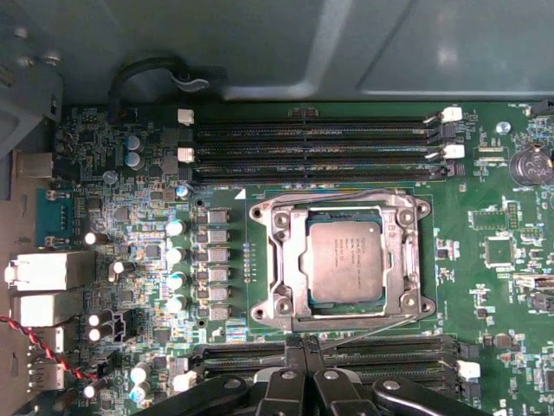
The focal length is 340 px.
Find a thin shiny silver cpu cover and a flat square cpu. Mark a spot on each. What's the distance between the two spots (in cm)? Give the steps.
Thin shiny silver cpu cover: pixel (397, 261), depth ≈ 18.7 cm
Flat square cpu: pixel (345, 256), depth ≈ 18.5 cm
Gap across the image ≈ 2.9 cm
Depth gap = 18.7 − 18.5 = 0.2 cm
Straight-line distance = √(gap across the image² + depth gap²) = √(2.9² + 0.2²) = 2.9 cm
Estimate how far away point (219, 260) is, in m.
0.183
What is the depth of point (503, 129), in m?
0.199
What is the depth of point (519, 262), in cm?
19.7
